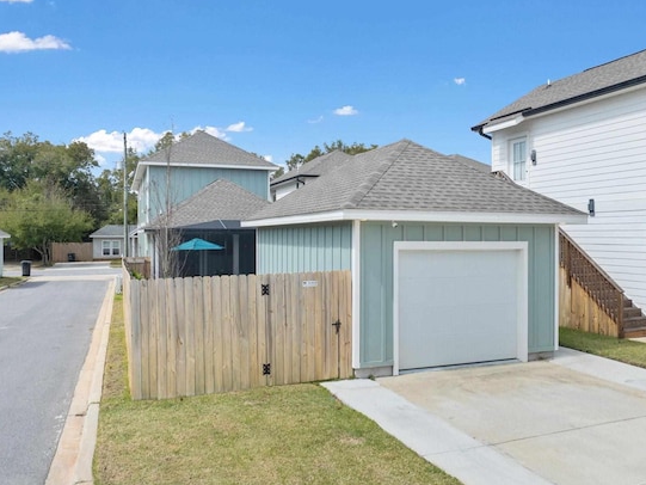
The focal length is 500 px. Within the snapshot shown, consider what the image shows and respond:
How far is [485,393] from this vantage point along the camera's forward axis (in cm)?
719

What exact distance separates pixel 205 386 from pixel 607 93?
1182cm

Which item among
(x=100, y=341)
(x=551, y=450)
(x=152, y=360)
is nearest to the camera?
(x=551, y=450)

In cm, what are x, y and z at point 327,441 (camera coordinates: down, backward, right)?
(211, -532, 5)

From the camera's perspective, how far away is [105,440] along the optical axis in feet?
17.5

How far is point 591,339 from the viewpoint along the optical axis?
1098 cm

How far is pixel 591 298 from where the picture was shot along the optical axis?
11985mm

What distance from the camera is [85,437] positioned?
542 centimetres

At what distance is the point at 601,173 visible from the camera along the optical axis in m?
13.1

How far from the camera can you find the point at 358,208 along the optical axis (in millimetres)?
7539

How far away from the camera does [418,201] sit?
8.22 metres

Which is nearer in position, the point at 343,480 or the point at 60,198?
the point at 343,480

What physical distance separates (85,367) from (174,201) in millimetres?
13493

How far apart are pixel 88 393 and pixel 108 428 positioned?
1.98 meters

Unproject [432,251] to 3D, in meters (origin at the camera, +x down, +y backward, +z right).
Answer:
(0.15, -8.38, 1.83)

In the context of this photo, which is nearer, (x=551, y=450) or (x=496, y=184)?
(x=551, y=450)

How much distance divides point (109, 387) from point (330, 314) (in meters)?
3.48

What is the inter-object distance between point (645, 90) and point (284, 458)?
475 inches

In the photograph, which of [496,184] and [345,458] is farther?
[496,184]

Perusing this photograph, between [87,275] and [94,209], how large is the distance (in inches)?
1315

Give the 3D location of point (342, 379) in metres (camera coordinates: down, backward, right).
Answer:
(2.13, -7.80, 0.29)

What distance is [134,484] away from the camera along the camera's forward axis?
4.30m

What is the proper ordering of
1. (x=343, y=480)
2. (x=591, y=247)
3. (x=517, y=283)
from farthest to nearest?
(x=591, y=247), (x=517, y=283), (x=343, y=480)
